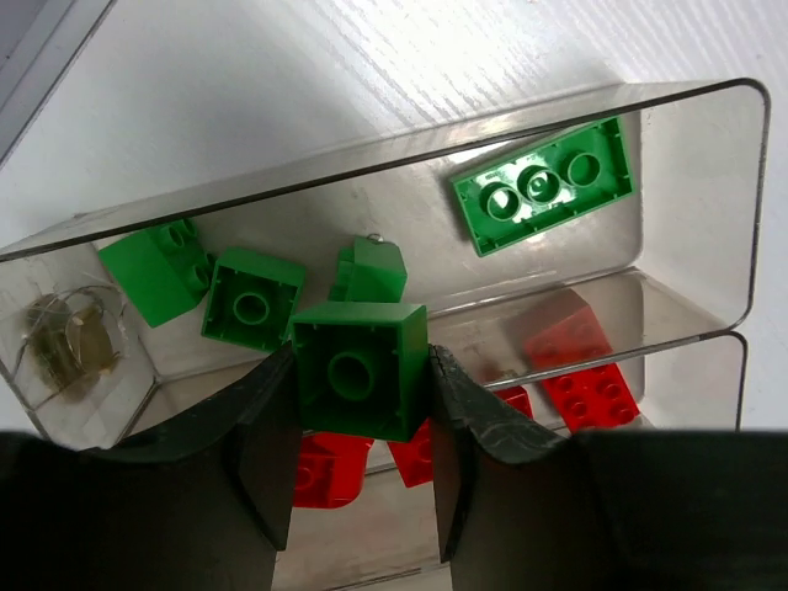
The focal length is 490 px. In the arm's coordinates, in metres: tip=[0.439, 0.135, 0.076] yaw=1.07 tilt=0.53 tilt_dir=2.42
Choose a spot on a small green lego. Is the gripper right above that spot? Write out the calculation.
Small green lego: pixel (163, 267)
Going straight down, the gripper lands at: (367, 354)
Offset right in the image ≈ -0.067 m
Offset up in the image ≈ 0.022 m
Image right, in the arm's axes = (cos(yaw), sin(yaw)) = (cos(1.07), sin(1.07)) = (0.480, 0.877)
Image up, in the arm's axes = (-sin(yaw), cos(yaw)) = (-0.877, 0.480)
Move = offset right × image right + offset up × image up = -0.067 × (0.480, 0.877) + 0.022 × (-0.877, 0.480) = (-0.051, -0.048) m
New position = tip + move = (0.439, 0.135) + (-0.051, -0.048) = (0.388, 0.087) m
Length of the move = √((-0.051)² + (-0.048)²) = 0.070 m
Lined up (within 0.02 m)? 0.070 ≥ 0.02, so no
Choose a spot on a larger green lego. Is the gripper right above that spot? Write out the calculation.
Larger green lego: pixel (543, 185)
Going straight down, the gripper lands at: (367, 354)
Offset right in the image ≈ 0.072 m
Offset up in the image ≈ 0.044 m
Image right, in the arm's axes = (cos(yaw), sin(yaw)) = (cos(1.07), sin(1.07)) = (0.480, 0.877)
Image up, in the arm's axes = (-sin(yaw), cos(yaw)) = (-0.877, 0.480)
Move = offset right × image right + offset up × image up = 0.072 × (0.480, 0.877) + 0.044 × (-0.877, 0.480) = (-0.004, 0.084) m
New position = tip + move = (0.439, 0.135) + (-0.004, 0.084) = (0.435, 0.219) m
Length of the move = √((-0.004)² + 0.084²) = 0.084 m
Lined up (within 0.02 m)? 0.084 ≥ 0.02, so no
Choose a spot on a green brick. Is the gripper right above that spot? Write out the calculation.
Green brick: pixel (360, 350)
Going straight down, the gripper lands at: (367, 354)
Offset right in the image ≈ -0.004 m
Offset up in the image ≈ 0.011 m
Image right, in the arm's axes = (cos(yaw), sin(yaw)) = (cos(1.07), sin(1.07)) = (0.480, 0.877)
Image up, in the arm's axes = (-sin(yaw), cos(yaw)) = (-0.877, 0.480)
Move = offset right × image right + offset up × image up = -0.004 × (0.480, 0.877) + 0.011 × (-0.877, 0.480) = (-0.012, 0.002) m
New position = tip + move = (0.439, 0.135) + (-0.012, 0.002) = (0.427, 0.137) m
Length of the move = √((-0.012)² + 0.002²) = 0.012 m
Lined up (within 0.02 m)? 0.012 < 0.02, so yes
